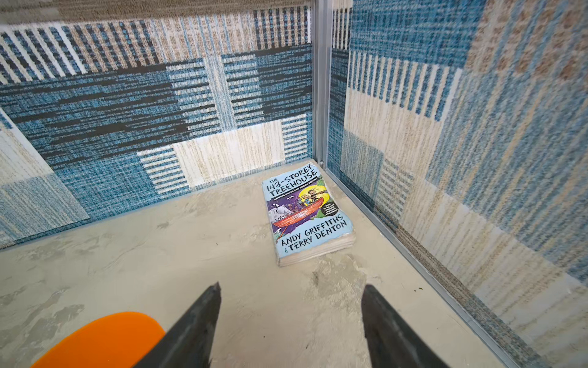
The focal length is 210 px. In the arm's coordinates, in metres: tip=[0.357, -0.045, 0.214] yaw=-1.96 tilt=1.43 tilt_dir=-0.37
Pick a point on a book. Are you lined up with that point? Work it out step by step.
Book: at (305, 213)
Going straight down, the gripper lands: below the picture
Error right in the picture ≈ 0.016 m
Error up in the picture ≈ 0.229 m
Picture right, in the arm's axes = (cos(yaw), sin(yaw)) = (cos(-1.96), sin(-1.96)) = (-0.379, -0.925)
Picture up, in the arm's axes = (-sin(yaw), cos(yaw)) = (0.925, -0.379)
Move = error right * picture right + error up * picture up = 0.016 * (-0.379, -0.925) + 0.229 * (0.925, -0.379) = (0.206, -0.102) m
Target = tip + move = (0.357, -0.045) + (0.206, -0.102) = (0.563, -0.147) m
Length of the move = sqrt(0.206^2 + (-0.102)^2) = 0.230 m
Lined up (within 0.02 m)? 0.230 >= 0.02, so no
